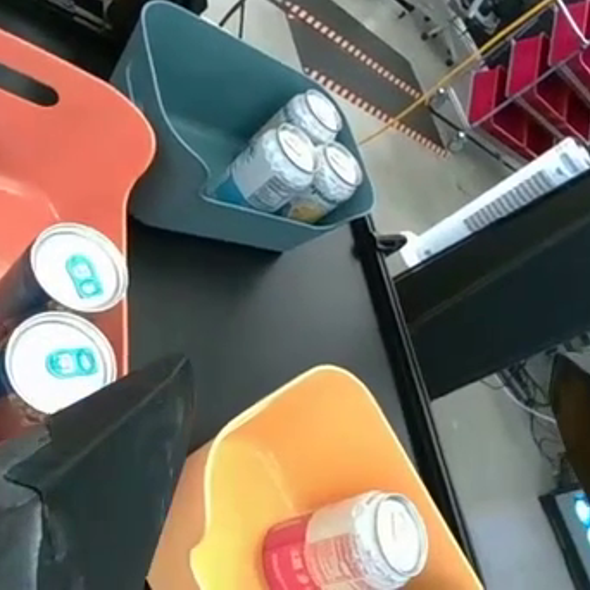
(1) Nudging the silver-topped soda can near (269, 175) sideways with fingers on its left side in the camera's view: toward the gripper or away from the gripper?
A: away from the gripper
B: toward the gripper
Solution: B
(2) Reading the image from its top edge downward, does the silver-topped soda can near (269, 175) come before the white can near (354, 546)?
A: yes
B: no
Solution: A
